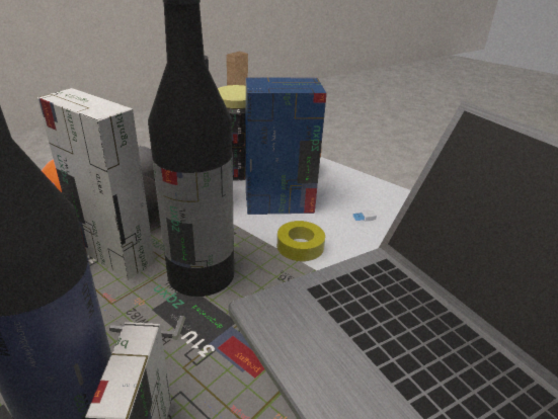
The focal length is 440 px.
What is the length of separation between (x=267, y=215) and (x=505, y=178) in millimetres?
297

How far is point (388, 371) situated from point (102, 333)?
24.0 centimetres

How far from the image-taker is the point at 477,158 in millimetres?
465

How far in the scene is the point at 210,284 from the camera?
46.9 centimetres

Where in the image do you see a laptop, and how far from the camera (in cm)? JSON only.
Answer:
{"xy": [449, 309], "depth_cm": 45.9}

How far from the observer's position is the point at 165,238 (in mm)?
449

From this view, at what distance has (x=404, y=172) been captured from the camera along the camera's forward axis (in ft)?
7.64

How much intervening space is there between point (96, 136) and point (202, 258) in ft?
0.50

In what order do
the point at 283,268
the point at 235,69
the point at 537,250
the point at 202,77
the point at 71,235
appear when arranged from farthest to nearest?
the point at 235,69, the point at 283,268, the point at 537,250, the point at 202,77, the point at 71,235

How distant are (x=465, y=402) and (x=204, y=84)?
0.34 m

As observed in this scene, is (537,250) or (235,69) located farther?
(235,69)

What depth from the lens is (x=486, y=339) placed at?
427 mm

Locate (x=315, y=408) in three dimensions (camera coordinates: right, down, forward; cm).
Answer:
(2.9, 16.0, 35.8)

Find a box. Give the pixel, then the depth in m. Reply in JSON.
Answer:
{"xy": [284, 144], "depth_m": 0.561}

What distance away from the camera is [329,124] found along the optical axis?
112.06 inches

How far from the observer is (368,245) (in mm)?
566

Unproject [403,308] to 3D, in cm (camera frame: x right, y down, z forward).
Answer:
(12.6, 10.0, 45.6)

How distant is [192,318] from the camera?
17.64 inches
